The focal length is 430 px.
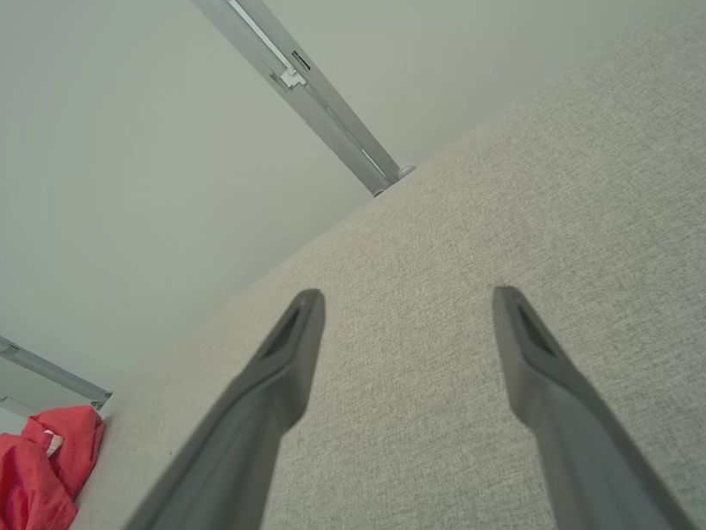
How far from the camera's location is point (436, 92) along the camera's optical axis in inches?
27.31

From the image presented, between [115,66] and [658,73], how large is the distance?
73.1 cm

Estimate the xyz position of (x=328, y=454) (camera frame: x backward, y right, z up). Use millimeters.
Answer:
(-247, -13, -109)

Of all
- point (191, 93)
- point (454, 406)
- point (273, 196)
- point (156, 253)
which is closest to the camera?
point (454, 406)

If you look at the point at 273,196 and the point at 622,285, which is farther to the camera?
the point at 273,196

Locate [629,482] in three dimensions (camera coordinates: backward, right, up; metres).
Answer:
(-0.057, 0.040, -0.032)

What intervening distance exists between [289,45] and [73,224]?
57.5cm

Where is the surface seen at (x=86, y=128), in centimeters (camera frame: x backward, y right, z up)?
(-75.5, -44.9, 23.1)

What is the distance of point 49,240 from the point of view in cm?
92.0

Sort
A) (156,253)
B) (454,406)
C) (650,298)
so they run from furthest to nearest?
(156,253)
(454,406)
(650,298)

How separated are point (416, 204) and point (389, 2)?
0.416m

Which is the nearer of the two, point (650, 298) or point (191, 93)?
point (650, 298)

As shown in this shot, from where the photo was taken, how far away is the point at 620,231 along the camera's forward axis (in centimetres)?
20.3

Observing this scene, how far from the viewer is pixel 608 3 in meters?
0.588

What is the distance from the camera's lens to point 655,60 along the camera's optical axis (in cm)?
27.4

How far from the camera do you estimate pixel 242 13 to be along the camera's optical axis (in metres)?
0.619

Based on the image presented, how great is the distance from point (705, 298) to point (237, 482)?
0.185m

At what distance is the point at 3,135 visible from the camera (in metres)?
0.771

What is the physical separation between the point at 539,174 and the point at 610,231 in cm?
8.0

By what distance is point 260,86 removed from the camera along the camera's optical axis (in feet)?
2.285

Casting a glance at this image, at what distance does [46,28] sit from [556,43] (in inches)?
30.27

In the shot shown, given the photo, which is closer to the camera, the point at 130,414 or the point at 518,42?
the point at 130,414

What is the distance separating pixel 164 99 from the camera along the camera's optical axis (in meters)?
0.718
